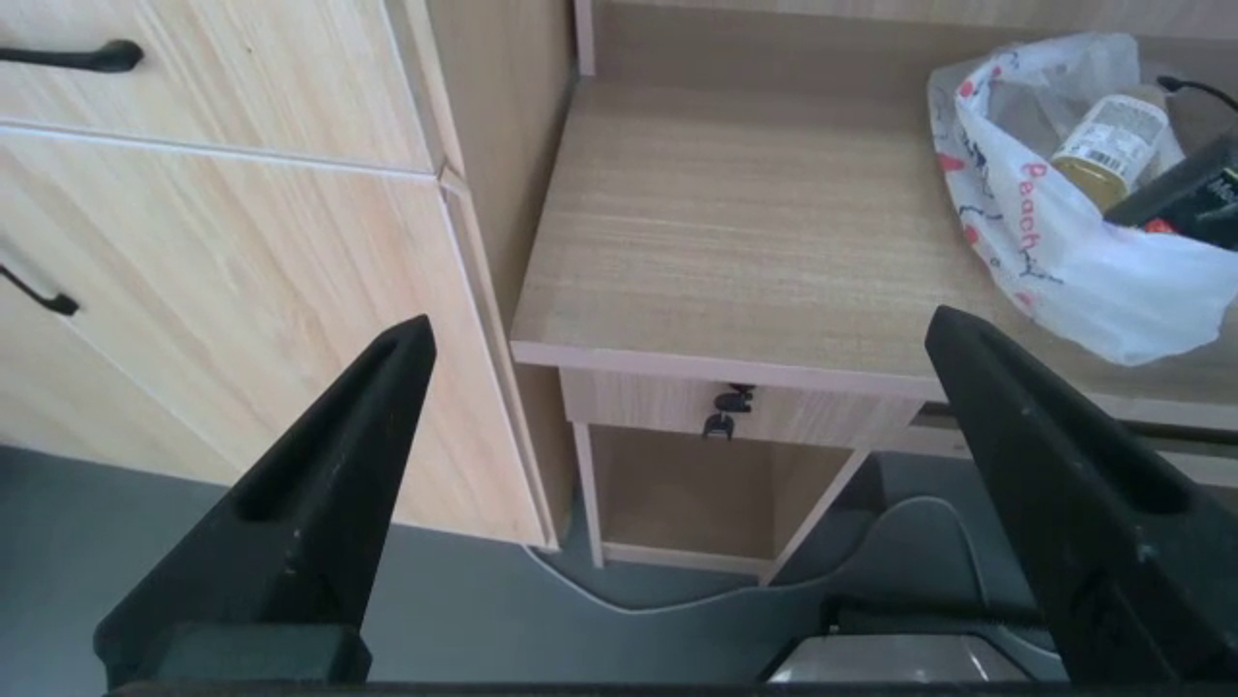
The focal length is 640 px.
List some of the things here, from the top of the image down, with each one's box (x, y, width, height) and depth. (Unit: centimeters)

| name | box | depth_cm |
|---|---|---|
| light wooden cabinet | [0, 0, 575, 548] | 45.9 |
| light wooden cabinet | [511, 0, 727, 583] | 52.1 |
| white plastic bag | [928, 35, 310, 331] | 41.2 |
| clear jar with label | [1050, 85, 118, 126] | 50.7 |

